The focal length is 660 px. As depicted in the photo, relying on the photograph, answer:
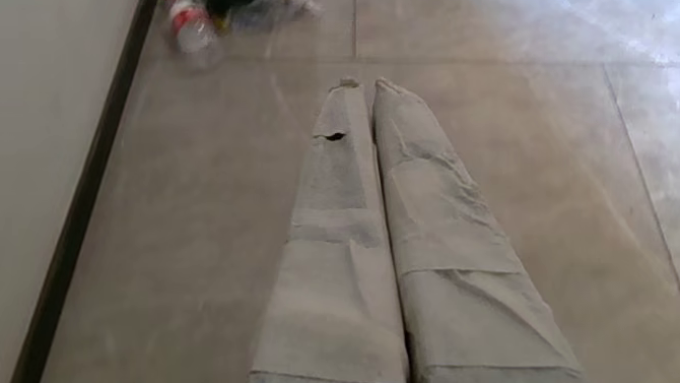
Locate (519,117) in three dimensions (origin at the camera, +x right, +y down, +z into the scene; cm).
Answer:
(26.7, -11.2, 100.1)

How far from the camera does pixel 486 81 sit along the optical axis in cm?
104.7

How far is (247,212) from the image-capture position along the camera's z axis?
35.20 inches

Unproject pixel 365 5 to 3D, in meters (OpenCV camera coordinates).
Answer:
(0.046, -0.332, 1.165)

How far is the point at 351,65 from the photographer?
1.070 m

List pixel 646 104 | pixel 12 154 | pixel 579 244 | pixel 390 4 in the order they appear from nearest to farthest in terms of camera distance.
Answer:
pixel 12 154, pixel 579 244, pixel 646 104, pixel 390 4

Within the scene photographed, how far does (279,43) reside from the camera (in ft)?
3.621

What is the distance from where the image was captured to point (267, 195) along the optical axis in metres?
0.911

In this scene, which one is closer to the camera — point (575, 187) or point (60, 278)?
point (60, 278)

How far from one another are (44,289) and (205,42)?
1.542ft

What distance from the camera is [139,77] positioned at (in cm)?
104.9

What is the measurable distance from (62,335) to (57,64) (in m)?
0.324

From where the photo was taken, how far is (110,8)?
3.156ft

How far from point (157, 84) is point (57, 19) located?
0.890 ft

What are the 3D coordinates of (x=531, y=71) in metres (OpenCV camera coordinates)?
(0.305, -0.192, 1.063)

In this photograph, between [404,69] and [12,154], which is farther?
[404,69]

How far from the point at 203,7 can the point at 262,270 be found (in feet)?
1.608

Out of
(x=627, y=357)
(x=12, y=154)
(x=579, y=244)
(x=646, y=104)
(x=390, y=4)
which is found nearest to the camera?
(x=12, y=154)

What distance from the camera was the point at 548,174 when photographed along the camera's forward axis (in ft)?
3.065

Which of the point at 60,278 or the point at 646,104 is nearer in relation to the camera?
the point at 60,278

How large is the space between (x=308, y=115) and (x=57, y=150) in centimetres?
37.0

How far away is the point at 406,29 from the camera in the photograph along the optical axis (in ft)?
3.680

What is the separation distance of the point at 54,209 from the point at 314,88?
431 mm
